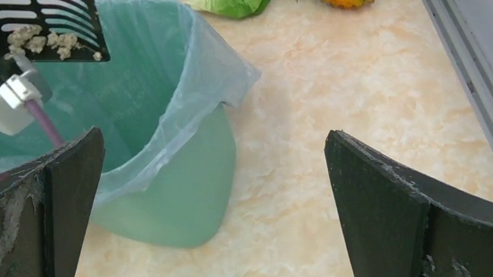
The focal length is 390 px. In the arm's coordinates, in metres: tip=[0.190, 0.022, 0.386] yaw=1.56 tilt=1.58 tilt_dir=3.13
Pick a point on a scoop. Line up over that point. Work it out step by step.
Scoop: at (24, 1)
Going straight down, the gripper lands: below the picture
Offset right in the picture ≈ -0.168 m
Offset up in the picture ≈ 0.174 m
Picture right, in the arm's axes = (cos(yaw), sin(yaw)) = (cos(1.56), sin(1.56)) = (0.011, 1.000)
Picture up, in the arm's axes = (-sin(yaw), cos(yaw)) = (-1.000, 0.011)
Move = offset right × picture right + offset up × picture up = -0.168 × (0.011, 1.000) + 0.174 × (-1.000, 0.011) = (-0.176, -0.166) m
New position = tip + move = (0.190, 0.022) + (-0.176, -0.166) = (0.014, -0.144) m
Distance to move = √((-0.176)² + (-0.166)²) = 0.242 m
Lined up before the move (within 0.02 m)? 0.242 ≥ 0.02, so no
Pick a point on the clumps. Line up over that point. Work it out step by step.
Clumps: at (46, 40)
Going straight down, the gripper lands: below the picture
Offset right in the picture ≈ -0.164 m
Offset up in the picture ≈ 0.160 m
Picture right, in the arm's axes = (cos(yaw), sin(yaw)) = (cos(1.56), sin(1.56)) = (0.011, 1.000)
Picture up, in the arm's axes = (-sin(yaw), cos(yaw)) = (-1.000, 0.011)
Move = offset right × picture right + offset up × picture up = -0.164 × (0.011, 1.000) + 0.160 × (-1.000, 0.011) = (-0.162, -0.162) m
New position = tip + move = (0.190, 0.022) + (-0.162, -0.162) = (0.028, -0.140) m
Distance to move = √((-0.162)² + (-0.162)²) = 0.229 m
Lined up before the move (within 0.02 m)? 0.229 ≥ 0.02, so no
